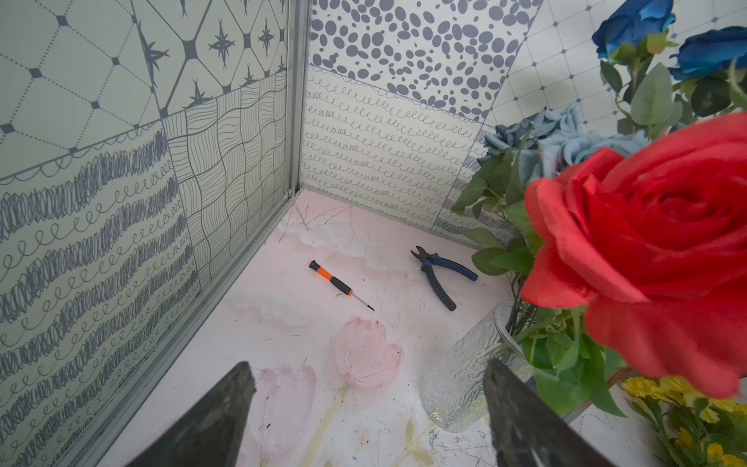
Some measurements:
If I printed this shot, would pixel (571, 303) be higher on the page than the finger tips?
Yes.
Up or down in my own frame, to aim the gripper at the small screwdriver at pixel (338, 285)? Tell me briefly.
It's down in the gripper's frame.
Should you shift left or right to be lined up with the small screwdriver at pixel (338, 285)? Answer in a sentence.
Aligning the TCP with the small screwdriver at pixel (338, 285) requires a shift to the left.
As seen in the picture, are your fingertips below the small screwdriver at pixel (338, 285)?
Yes.
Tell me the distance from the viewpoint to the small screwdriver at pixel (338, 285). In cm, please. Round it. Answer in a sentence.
The distance between the camera and the small screwdriver at pixel (338, 285) comes out to 48 cm.
